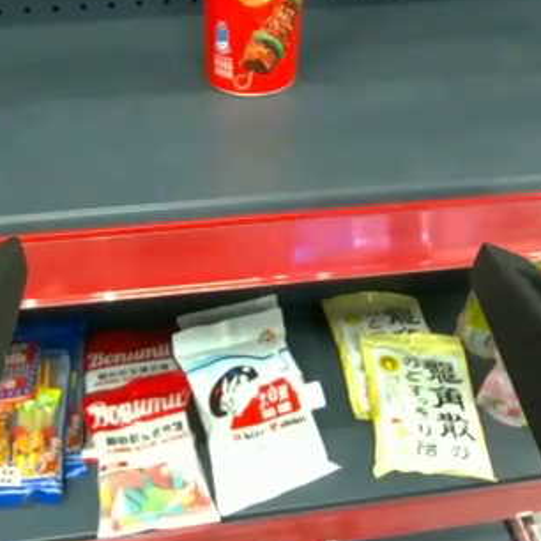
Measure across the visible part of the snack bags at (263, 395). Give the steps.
Actual span: about 12.4 cm
Opposite edges: (203, 418), (303, 381)
Span in the image = sqrt((303 - 203)^2 + (418 - 381)^2) = 107 px
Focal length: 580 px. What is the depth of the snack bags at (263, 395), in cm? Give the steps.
Depth = focal length * actual span / span in the image = 580 * 12.4 / 107 = 67.2 cm
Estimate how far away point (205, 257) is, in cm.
32.0
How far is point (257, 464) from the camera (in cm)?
64.2
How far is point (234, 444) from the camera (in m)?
0.649
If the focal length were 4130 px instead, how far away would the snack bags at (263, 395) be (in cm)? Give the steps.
Depth = focal length * actual span / span in the image = 4130 * 12.4 / 107 = 478.6 cm
